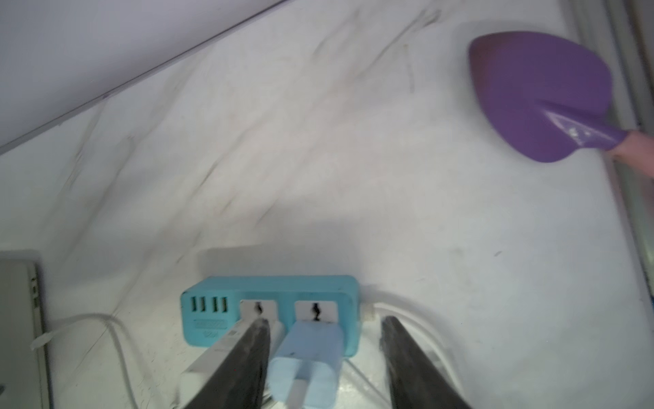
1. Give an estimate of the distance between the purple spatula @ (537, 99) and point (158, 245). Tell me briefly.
~0.354 m
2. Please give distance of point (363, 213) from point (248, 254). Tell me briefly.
Just about 0.118 m.
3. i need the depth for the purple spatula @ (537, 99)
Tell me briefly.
Close to 0.152 m.
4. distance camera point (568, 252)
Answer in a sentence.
Point (568, 252) sits about 0.162 m away.
